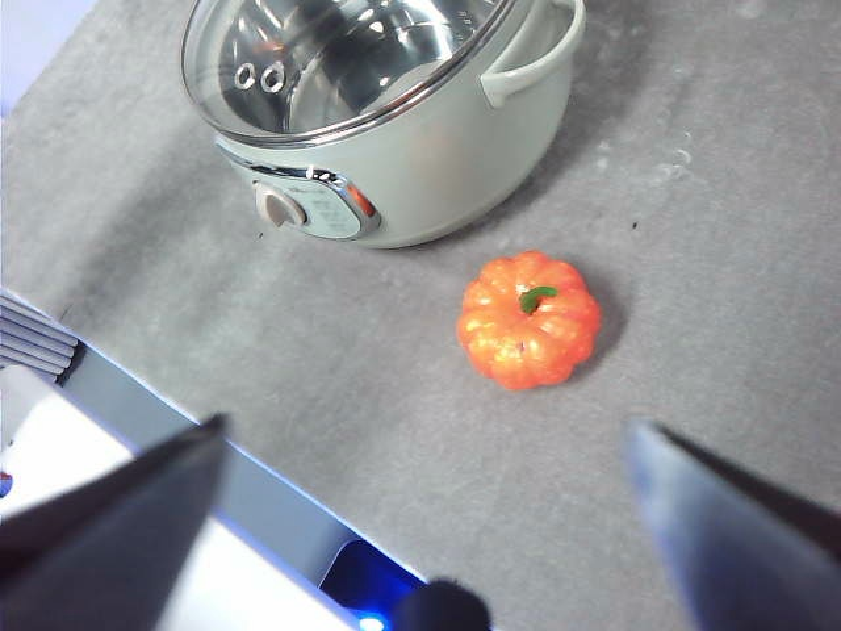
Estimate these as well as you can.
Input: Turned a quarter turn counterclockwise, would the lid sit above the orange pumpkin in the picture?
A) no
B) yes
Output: A)
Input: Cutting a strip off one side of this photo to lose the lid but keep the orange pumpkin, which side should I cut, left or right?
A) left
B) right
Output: A)
